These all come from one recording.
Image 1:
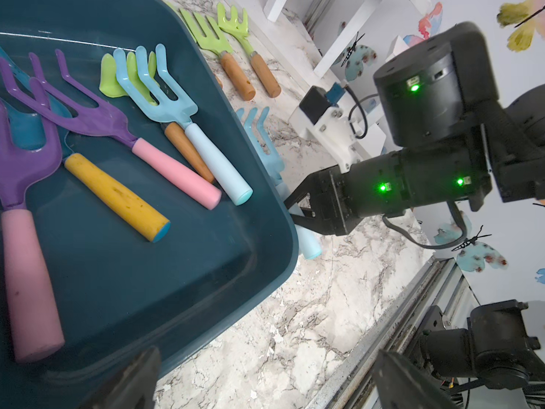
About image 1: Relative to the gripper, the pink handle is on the left.
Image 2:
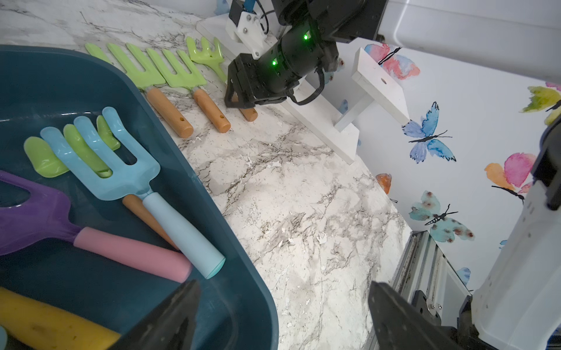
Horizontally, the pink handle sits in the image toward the left.
